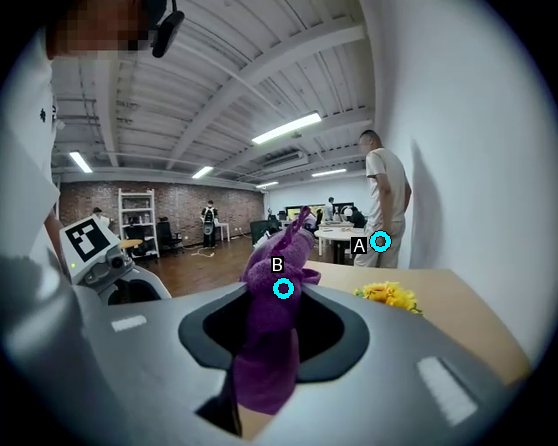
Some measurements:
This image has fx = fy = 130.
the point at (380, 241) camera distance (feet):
3
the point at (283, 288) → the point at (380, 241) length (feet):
4
